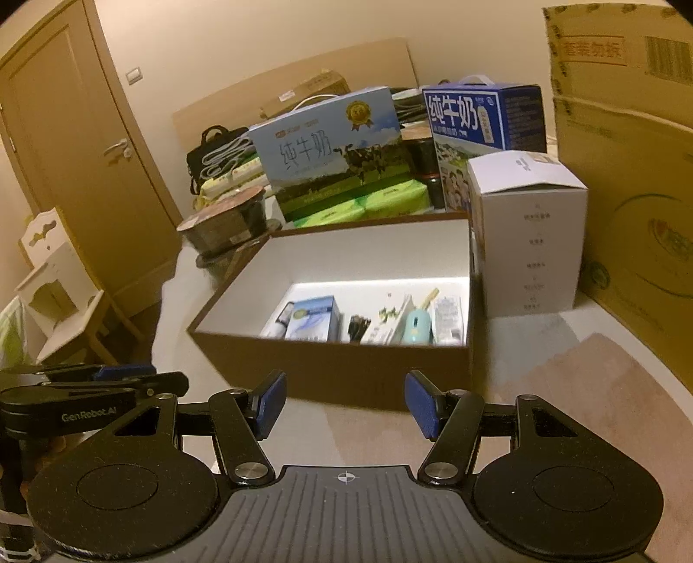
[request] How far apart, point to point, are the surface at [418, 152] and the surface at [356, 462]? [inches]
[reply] 22.8 inches
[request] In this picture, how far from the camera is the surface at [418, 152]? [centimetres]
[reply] 61.3 centimetres
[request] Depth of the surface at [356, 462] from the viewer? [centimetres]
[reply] 31.6 centimetres
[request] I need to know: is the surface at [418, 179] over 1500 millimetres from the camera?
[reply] No
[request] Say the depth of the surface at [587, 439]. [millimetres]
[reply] 57 millimetres
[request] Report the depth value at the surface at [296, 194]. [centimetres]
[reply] 59.4 centimetres
